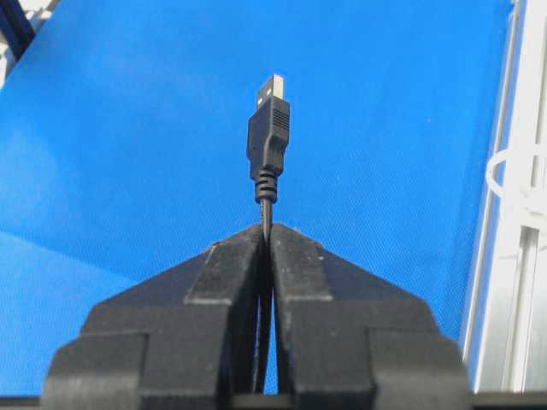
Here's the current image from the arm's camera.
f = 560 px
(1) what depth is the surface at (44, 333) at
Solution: It's about 25.1cm away.
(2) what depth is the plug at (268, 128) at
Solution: It's about 15.0cm away.
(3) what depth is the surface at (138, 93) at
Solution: It's about 31.3cm away.
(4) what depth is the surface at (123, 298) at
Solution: It's about 9.9cm away.
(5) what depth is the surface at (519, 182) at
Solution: It's about 25.3cm away.
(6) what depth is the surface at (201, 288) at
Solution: It's about 10.4cm away.
